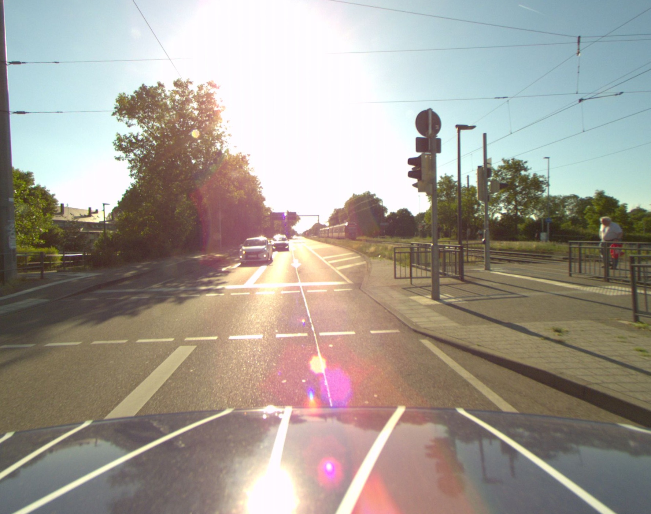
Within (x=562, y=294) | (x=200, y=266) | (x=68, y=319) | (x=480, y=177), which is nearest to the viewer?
(x=68, y=319)

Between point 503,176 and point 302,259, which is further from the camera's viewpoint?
point 503,176

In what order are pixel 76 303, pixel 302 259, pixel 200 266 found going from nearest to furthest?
pixel 76 303
pixel 200 266
pixel 302 259

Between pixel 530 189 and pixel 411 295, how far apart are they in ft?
159

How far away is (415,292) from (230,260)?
16.5m

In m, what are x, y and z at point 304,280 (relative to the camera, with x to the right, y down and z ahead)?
(-0.81, 0.81, 11.58)

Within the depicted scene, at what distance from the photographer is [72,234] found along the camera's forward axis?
36427 millimetres

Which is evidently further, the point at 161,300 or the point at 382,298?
the point at 161,300

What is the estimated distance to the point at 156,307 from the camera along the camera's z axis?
26.2 ft

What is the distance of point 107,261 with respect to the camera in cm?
1540

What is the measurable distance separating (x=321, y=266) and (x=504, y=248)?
14.1 m

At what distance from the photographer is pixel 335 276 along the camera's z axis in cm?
1280

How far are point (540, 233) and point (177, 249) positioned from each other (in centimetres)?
4099

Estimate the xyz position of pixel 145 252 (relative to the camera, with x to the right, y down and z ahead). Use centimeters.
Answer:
(-1140, -27, 1983)

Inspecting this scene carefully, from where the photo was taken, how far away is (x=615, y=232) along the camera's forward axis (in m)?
11.6

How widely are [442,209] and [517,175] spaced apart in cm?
2307

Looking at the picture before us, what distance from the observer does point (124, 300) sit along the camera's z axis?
8976 mm

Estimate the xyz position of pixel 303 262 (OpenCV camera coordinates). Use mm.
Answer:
(-1386, 290, 19000)

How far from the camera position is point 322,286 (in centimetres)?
1067

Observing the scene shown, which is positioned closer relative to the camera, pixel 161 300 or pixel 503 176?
pixel 161 300

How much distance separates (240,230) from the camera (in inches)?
2170

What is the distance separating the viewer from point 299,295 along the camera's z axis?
905cm

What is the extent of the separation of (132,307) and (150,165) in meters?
17.8
